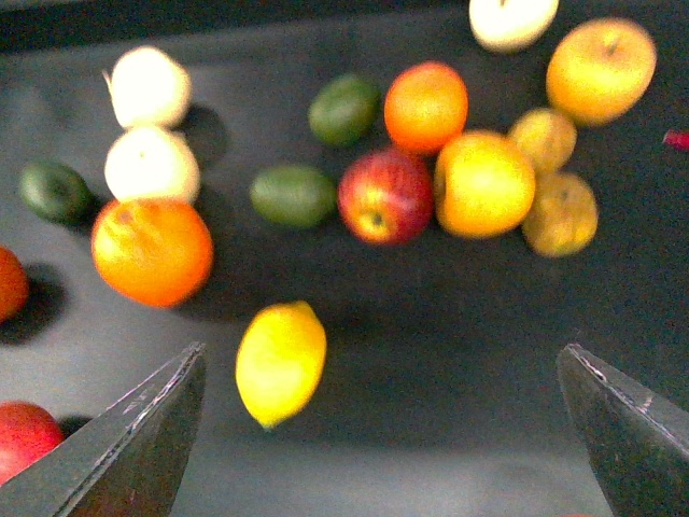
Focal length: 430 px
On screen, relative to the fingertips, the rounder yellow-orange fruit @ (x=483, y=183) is higher.
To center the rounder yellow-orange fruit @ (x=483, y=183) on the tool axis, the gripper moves 10.1 cm right and 4.4 cm down.
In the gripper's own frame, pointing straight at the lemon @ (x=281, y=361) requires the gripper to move down.
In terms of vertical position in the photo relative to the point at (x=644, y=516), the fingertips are further up.
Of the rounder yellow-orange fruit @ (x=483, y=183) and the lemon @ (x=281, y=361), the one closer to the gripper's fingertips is the lemon.
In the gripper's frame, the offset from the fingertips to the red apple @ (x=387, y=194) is 2.5 cm right, 5.5 cm down and 25.2 cm forward.
